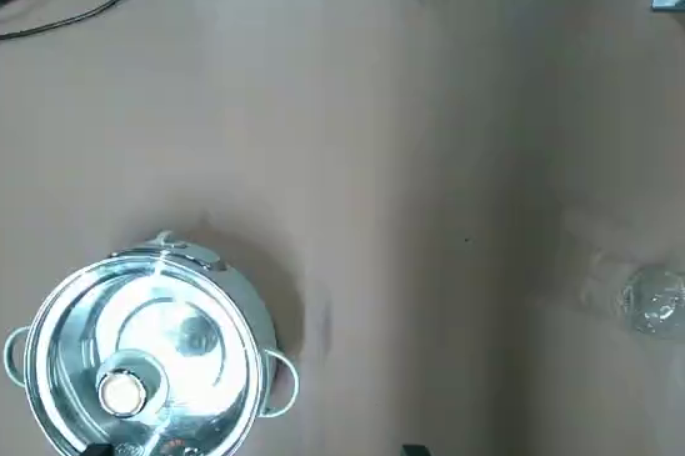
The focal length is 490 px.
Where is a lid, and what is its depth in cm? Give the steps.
Pixel: (144, 359)
Endpoints: (38, 312), (250, 425)
Span in the image = √((250 - 38)² + (425 - 312)²) = 240 px
Physical span ≈ 24.4 cm
Distance from the camera = focal length · physical span / span in the image = 490 · 24.4 / 240 = 49.8 cm
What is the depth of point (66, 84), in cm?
59.8
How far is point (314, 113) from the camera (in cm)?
58.4
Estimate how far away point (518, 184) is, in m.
0.58
